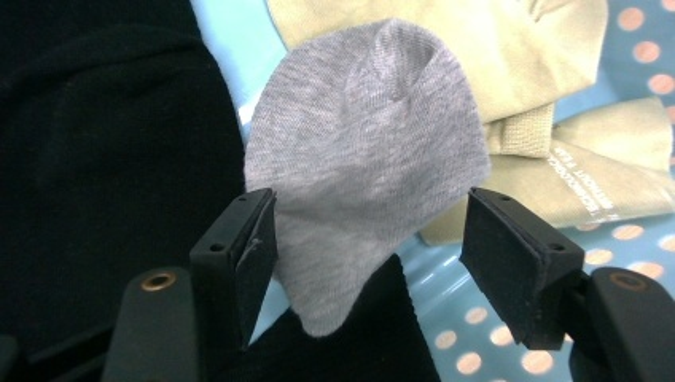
Question: Would you say the spot at (362, 202) is behind the spot at (204, 228), depth-wise, from the camera's view? Answer in JSON.
Answer: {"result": false}

Question: Distance between the spot at (204, 228) and the grey sock at pixel (366, 152) please
I need it in mm. Answer in JSON.
Answer: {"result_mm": 70}

Question: How far is the grey sock at pixel (366, 152) from where the picture was taken in mm? Answer in JSON.
Answer: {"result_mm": 93}

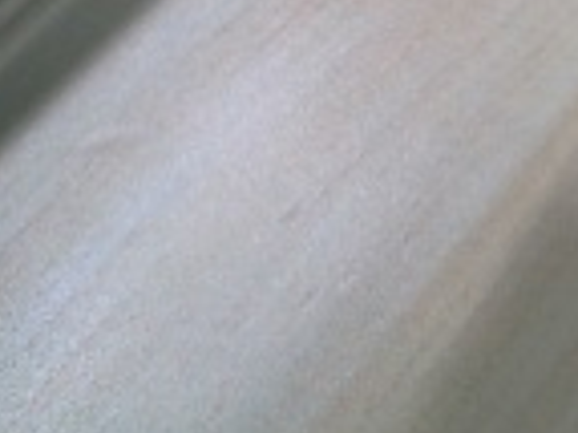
Question: Distance between the spot at (369, 358) and the spot at (151, 139) please
I need it in mm. Answer in JSON.
Answer: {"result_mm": 36}

Question: How far is the spot at (438, 200) from where the picture was taken in mm? Answer in JSON.
Answer: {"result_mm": 108}

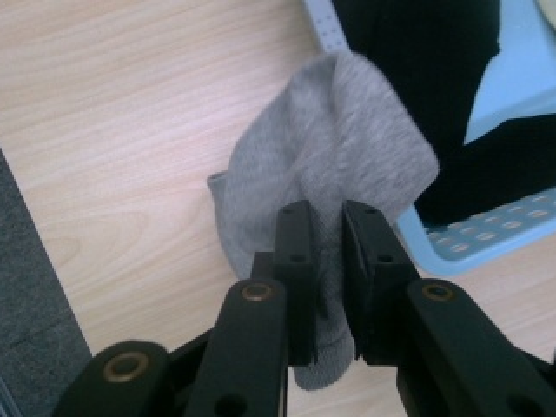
Question: Distance between the blue basket at pixel (487, 242) and the grey sock at pixel (339, 157) please
I need it in mm. Answer in JSON.
Answer: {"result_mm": 119}

Question: How far is the black sock at pixel (443, 79) from where the picture was taken in mm? Answer in JSON.
Answer: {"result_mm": 241}

